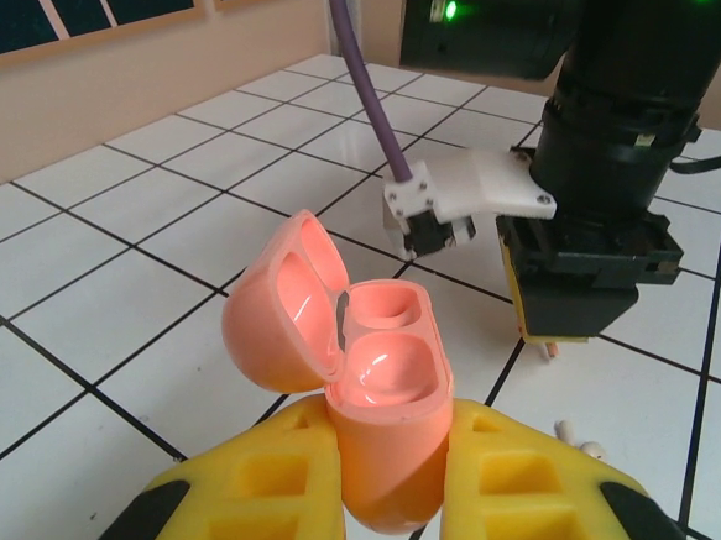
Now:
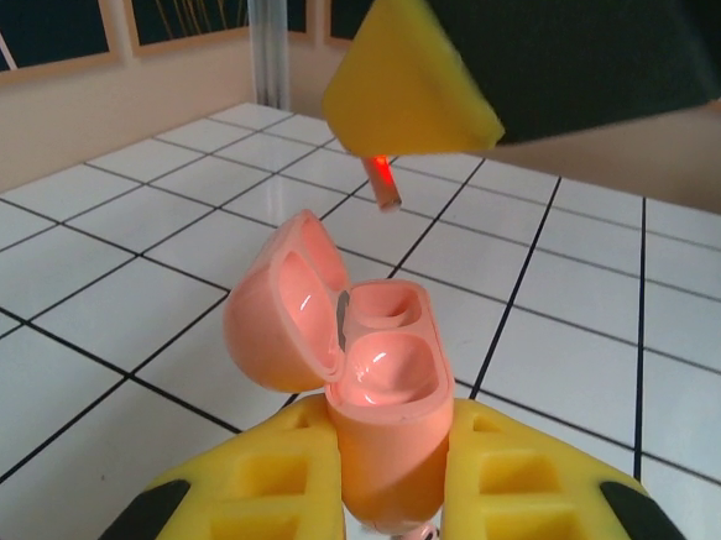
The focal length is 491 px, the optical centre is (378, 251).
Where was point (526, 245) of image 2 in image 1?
hidden
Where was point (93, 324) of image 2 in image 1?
[187, 248]
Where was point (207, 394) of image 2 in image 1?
hidden
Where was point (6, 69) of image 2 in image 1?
[107, 27]
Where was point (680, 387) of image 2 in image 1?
out of view
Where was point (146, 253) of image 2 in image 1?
[230, 190]
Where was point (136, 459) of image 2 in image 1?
[225, 356]
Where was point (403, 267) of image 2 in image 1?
hidden
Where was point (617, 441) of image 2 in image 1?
[683, 365]
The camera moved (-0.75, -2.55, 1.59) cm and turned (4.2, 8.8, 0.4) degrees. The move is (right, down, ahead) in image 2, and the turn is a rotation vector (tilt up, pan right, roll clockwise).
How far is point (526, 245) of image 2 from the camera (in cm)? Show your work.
In image 1: hidden, so can't triangulate
Depth ≈ 47.9 cm
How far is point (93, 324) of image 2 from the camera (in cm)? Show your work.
In image 1: (187, 248)
Lens distortion: small
Without the rotation = (187, 248) rotated by (-4.2, -8.8, -0.4) degrees = (93, 287)
Disparity in y = 287 - 324 = -37 px
Pixels from centre = 287 - 251 = 36 px
Depth = (focal length * move down - pixels from centre * move ahead) / disparity = (491 * (-2.55) - 36 * 1.59) / (-37) = (-1252.05 - 57.24) / (-37) = -1309.29 / (-37) = 35.4 cm
